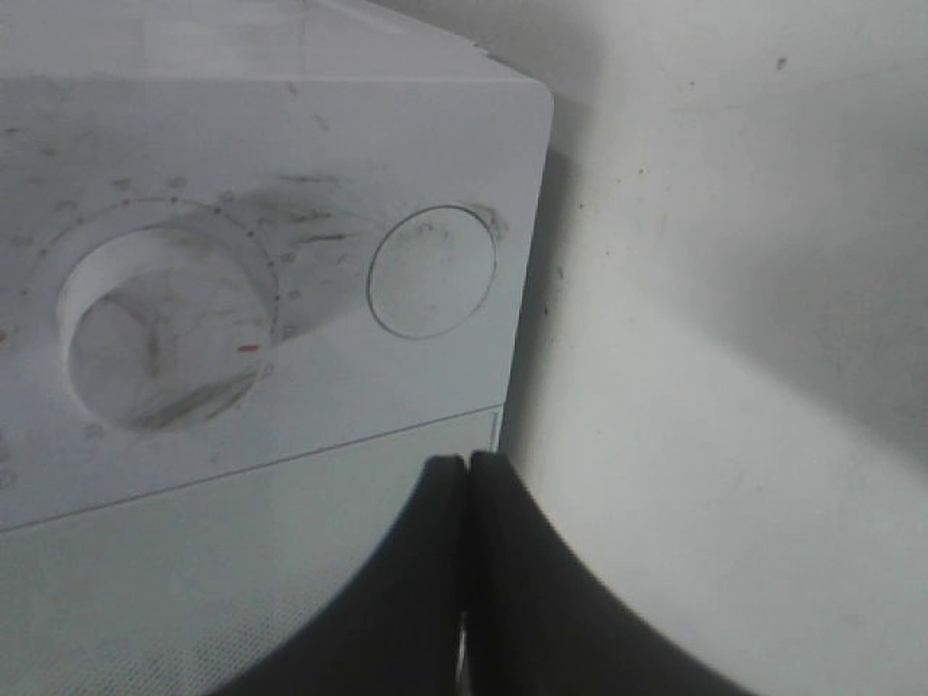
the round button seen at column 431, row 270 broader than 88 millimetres no
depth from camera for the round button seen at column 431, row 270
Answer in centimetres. 18 centimetres
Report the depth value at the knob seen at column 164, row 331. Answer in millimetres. 135 millimetres
